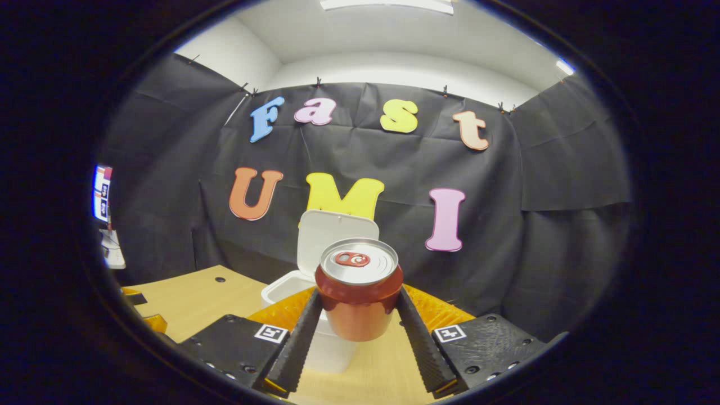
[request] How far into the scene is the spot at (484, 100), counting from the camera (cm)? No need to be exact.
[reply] 74
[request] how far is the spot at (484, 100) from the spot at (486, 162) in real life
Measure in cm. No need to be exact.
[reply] 57
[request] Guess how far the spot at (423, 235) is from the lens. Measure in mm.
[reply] 723
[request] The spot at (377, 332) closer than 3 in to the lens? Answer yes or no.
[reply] no
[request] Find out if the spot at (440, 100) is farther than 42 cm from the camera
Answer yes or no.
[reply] yes
